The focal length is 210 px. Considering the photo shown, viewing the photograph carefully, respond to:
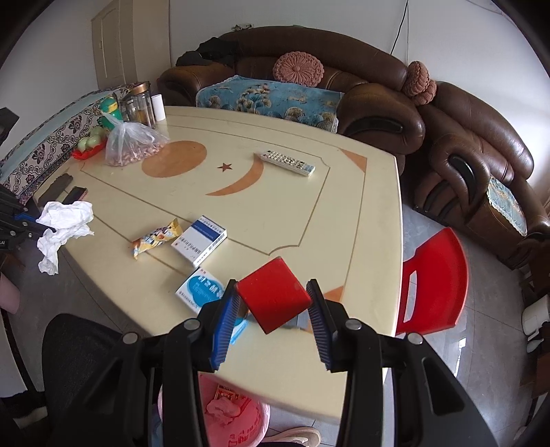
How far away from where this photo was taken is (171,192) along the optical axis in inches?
17.97

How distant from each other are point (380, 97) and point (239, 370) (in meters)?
1.212

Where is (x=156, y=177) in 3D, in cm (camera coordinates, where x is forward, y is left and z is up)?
(49.0, 30.8, 14.5)

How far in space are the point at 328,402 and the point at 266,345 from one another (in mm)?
132

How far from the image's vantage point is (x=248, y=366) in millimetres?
255

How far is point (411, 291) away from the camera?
64.1 centimetres

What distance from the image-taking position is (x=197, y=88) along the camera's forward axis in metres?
1.188

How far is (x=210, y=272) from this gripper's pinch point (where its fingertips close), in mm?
241

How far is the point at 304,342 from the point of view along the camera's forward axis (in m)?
0.282

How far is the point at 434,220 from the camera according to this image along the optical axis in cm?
113.8

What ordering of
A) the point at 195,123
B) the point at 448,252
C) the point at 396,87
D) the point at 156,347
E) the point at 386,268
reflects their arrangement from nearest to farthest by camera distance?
the point at 156,347 < the point at 386,268 < the point at 448,252 < the point at 195,123 < the point at 396,87

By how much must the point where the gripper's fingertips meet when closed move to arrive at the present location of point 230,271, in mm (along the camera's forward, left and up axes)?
(218, 71, -30)

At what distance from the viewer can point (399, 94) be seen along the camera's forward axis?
105.3cm

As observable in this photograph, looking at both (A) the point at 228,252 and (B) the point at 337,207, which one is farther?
(B) the point at 337,207

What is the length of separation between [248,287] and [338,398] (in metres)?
0.272

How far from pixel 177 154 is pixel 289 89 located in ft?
3.109

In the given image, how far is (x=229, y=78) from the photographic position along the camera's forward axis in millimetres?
1333

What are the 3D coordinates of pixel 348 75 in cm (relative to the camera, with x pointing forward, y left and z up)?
(118.0, -56.4, 116.7)

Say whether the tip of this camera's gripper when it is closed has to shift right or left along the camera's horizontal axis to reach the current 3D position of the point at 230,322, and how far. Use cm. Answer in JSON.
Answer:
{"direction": "left", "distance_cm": 2.1}

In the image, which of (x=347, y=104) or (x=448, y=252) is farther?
(x=347, y=104)

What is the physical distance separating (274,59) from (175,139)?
1.303 m

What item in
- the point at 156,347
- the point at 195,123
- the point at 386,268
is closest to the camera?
the point at 156,347

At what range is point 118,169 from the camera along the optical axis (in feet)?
1.695

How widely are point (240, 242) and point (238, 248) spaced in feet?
0.046

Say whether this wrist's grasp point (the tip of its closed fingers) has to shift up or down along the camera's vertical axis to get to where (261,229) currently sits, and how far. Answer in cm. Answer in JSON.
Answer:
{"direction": "up", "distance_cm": 4.1}

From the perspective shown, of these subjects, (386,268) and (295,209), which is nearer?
(386,268)

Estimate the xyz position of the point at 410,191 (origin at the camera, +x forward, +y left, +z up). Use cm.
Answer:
(119.7, -93.6, 27.3)
